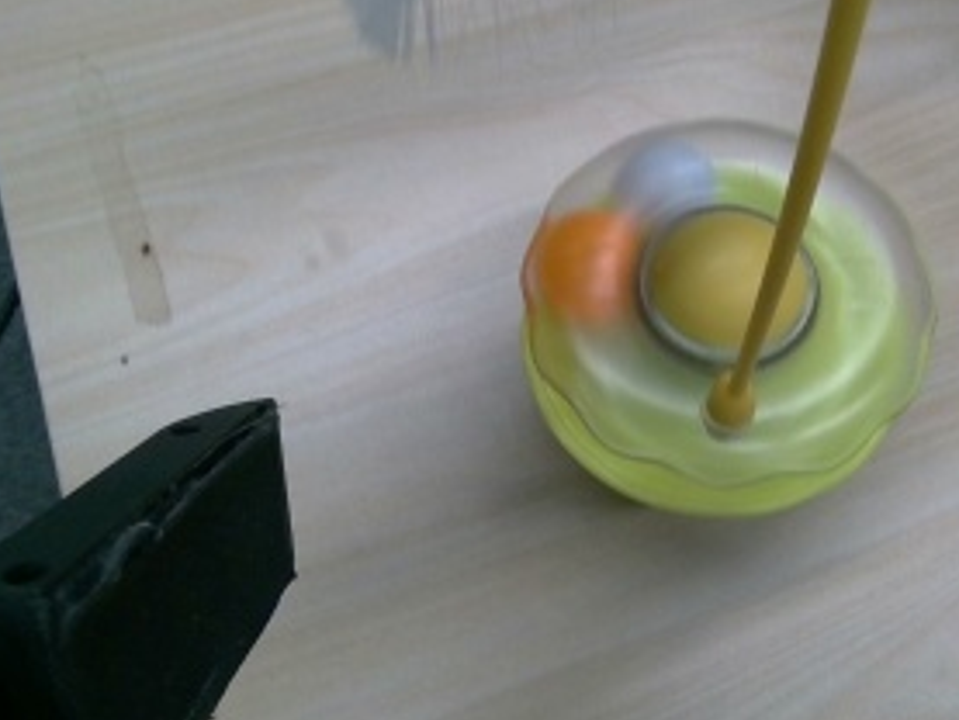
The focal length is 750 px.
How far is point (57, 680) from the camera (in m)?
0.056
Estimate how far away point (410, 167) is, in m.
0.220
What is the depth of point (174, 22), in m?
0.229
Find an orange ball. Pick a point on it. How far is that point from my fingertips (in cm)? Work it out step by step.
Where the fingertips would meet: at (652, 438), depth ~ 11.4 cm
Orange ball: at (579, 271), depth ~ 15.7 cm
Forward = object depth - fingertip depth = 15.7 - 11.4 = 4.3 cm
Right of the fingertips ~ -1.1 cm
Down from the fingertips ~ -3.2 cm
Straight-line distance = sqrt(forward**2 + right**2 + down**2) = sqrt(4.3**2 + (-1.1)**2 + (-3.2)**2) = 5.5 cm
